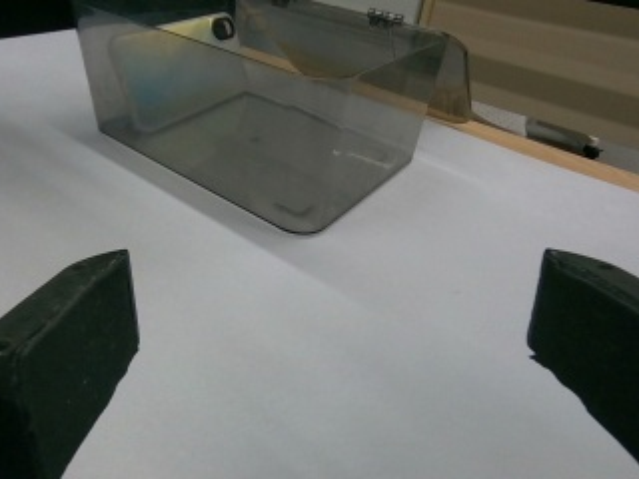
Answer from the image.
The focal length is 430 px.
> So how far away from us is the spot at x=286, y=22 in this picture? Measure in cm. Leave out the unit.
39.2
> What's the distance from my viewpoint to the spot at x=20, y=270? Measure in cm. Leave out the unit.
21.8
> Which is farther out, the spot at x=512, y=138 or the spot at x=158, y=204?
spot at x=512, y=138
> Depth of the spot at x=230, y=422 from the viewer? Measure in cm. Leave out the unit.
17.1
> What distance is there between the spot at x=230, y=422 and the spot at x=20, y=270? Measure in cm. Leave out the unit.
14.2
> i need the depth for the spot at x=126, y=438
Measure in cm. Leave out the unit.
16.0
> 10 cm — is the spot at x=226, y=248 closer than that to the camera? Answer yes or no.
No.
